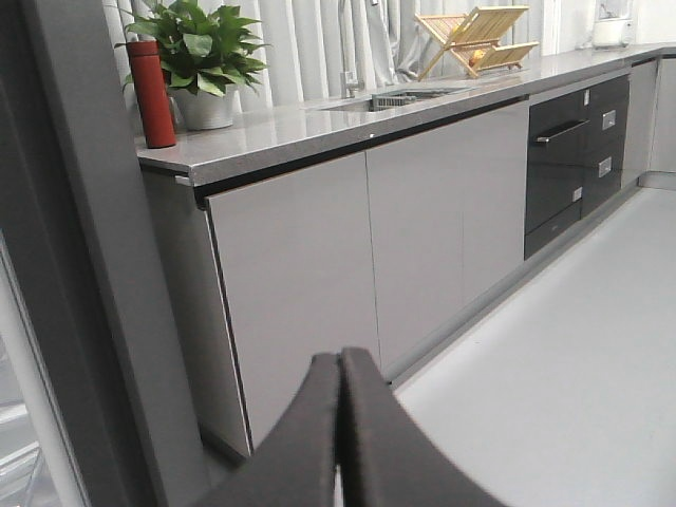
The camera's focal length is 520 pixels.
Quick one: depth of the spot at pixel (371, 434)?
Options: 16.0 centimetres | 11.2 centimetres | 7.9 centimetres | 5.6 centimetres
7.9 centimetres
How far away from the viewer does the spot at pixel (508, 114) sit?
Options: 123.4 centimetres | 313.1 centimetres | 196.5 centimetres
196.5 centimetres
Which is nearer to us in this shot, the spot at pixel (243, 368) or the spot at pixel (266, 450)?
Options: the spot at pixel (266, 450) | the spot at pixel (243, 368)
the spot at pixel (266, 450)
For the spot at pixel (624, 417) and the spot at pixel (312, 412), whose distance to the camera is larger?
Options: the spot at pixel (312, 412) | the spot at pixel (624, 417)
the spot at pixel (624, 417)
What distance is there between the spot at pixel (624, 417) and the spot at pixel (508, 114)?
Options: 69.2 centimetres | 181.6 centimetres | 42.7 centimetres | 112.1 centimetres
112.1 centimetres
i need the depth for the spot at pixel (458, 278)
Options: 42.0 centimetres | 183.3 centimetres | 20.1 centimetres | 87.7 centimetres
183.3 centimetres
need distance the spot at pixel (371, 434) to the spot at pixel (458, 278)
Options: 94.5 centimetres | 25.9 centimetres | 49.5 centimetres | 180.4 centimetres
180.4 centimetres
